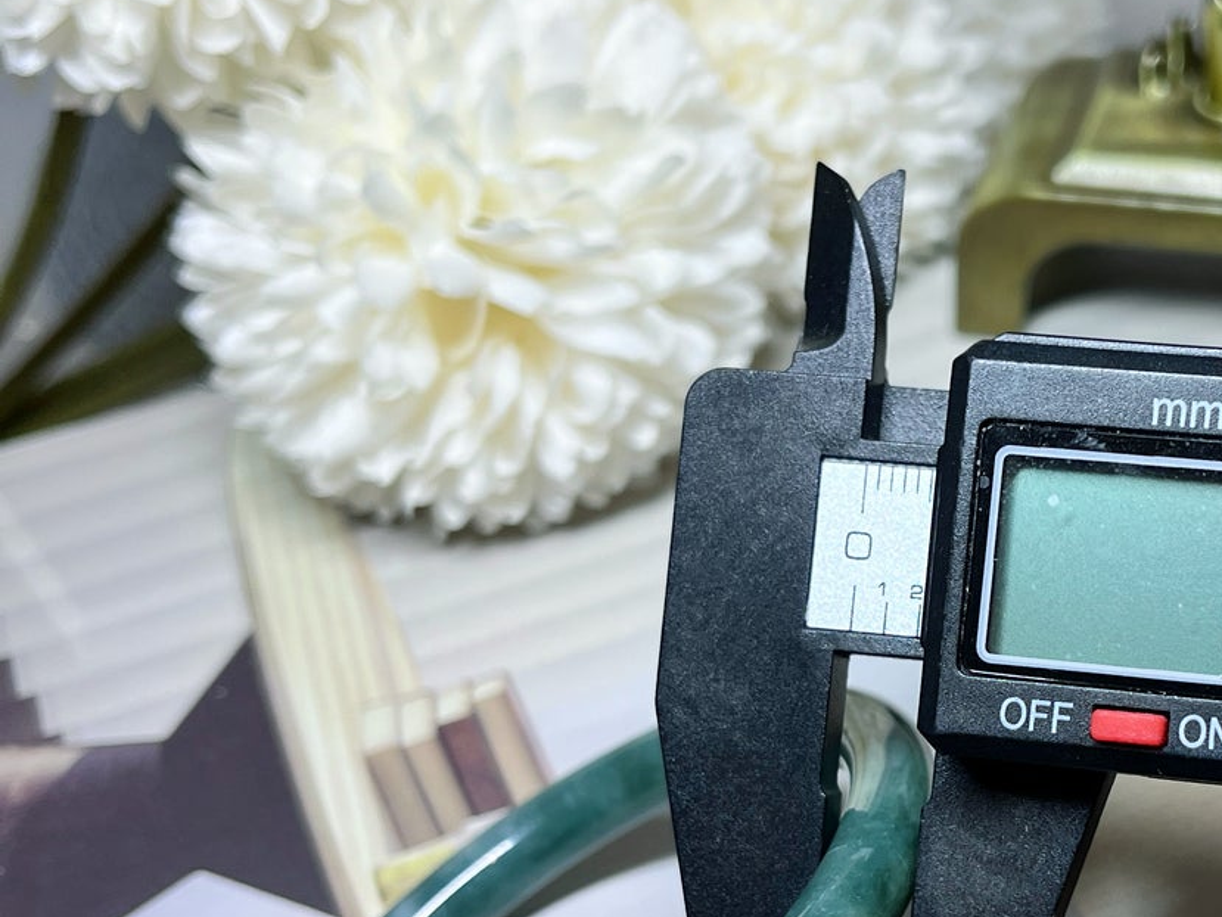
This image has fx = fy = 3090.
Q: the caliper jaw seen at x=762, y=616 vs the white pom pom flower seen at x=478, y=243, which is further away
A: The white pom pom flower
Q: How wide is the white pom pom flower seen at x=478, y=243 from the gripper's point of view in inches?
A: About 2.2 in
